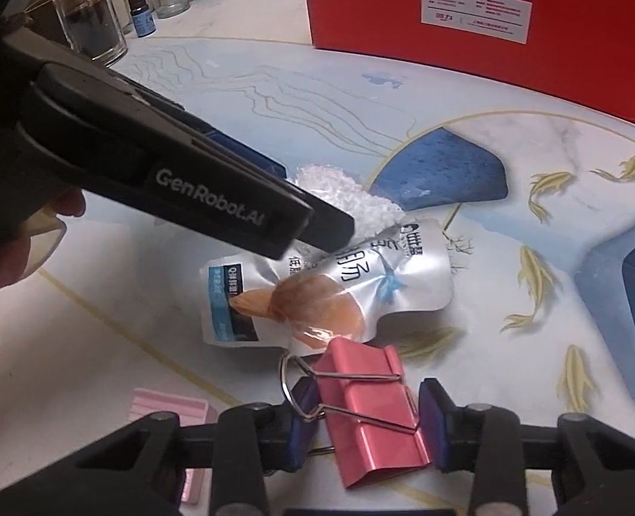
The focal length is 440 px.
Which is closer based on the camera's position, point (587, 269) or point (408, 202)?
point (587, 269)

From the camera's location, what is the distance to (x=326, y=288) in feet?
0.554

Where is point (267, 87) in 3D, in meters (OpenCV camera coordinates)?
(-0.042, -0.135, 0.330)

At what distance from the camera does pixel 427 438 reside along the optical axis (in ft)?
0.373

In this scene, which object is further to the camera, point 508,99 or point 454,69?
point 454,69

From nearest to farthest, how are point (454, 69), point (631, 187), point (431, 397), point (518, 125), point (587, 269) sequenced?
point (431, 397), point (587, 269), point (631, 187), point (518, 125), point (454, 69)

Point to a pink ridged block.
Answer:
[171,403]

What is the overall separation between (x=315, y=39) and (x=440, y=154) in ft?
0.601

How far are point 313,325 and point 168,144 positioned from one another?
93mm

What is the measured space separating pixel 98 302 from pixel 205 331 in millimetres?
85

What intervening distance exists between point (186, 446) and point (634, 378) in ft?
0.585

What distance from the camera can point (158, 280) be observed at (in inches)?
8.72

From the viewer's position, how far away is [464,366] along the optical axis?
170 millimetres

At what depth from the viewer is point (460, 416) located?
0.097 meters

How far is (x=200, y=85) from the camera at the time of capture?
0.352m

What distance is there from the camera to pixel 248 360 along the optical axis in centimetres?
18.6

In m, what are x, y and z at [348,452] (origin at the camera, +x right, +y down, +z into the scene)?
(0.009, 0.061, 0.130)

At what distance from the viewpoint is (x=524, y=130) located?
260mm
